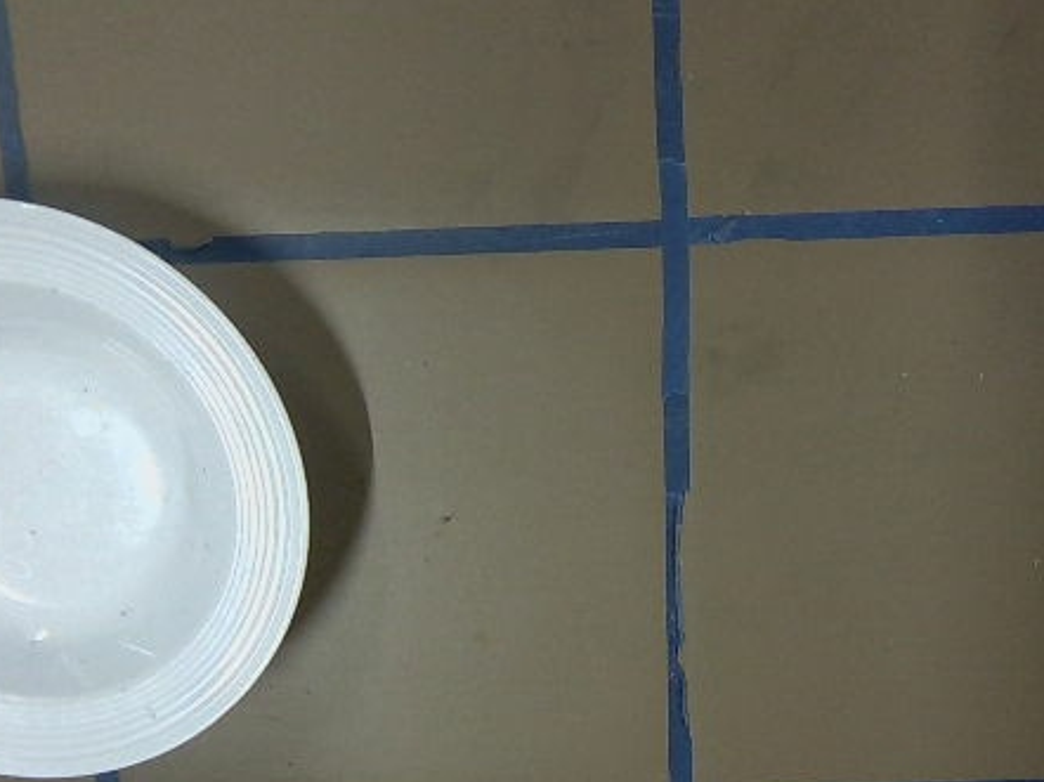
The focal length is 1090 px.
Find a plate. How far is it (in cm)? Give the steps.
Position in the image: (81, 513)
Opposite edges: (81, 220), (81, 773)
Size in pixels = 773 - 220 = 553 px
Actual size ≈ 21.4 cm
Depth = focal length * actual size / size in pixels = 1090 * 21.4 / 553 = 42.2 cm
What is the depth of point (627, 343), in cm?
42.1
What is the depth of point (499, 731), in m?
0.459
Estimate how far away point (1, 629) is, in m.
0.435
